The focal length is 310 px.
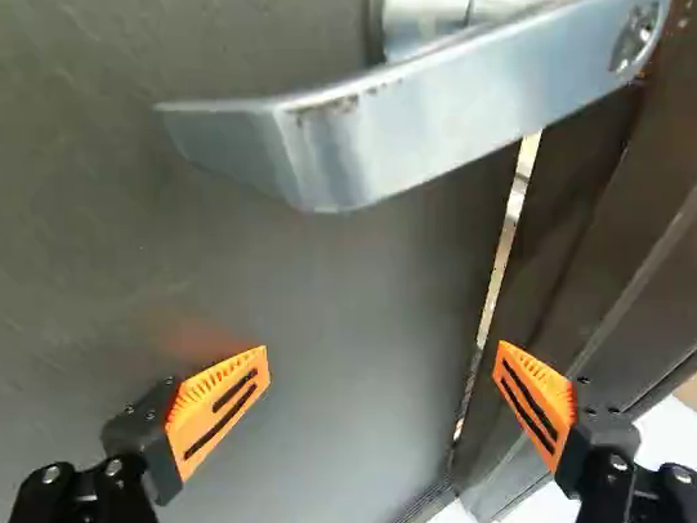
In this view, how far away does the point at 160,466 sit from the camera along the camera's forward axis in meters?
0.104

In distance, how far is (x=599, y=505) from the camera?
7.9 centimetres

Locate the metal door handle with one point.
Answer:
(425, 107)

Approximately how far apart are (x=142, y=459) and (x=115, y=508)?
14 mm

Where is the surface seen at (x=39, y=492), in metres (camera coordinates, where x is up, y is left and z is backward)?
(-0.071, 0.096, -0.093)

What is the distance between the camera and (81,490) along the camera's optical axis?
9.6 cm

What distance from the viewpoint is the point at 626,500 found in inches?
3.14

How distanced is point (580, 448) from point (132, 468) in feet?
0.503

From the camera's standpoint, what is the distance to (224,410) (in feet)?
0.471

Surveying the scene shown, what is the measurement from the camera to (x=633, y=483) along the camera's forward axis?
8.4 centimetres

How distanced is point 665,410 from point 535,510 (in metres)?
0.500

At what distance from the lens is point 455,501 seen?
29.22 inches

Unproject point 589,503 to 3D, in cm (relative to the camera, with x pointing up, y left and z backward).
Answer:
(-7.2, -7.2, -8.0)

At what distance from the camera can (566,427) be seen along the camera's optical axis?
0.345ft
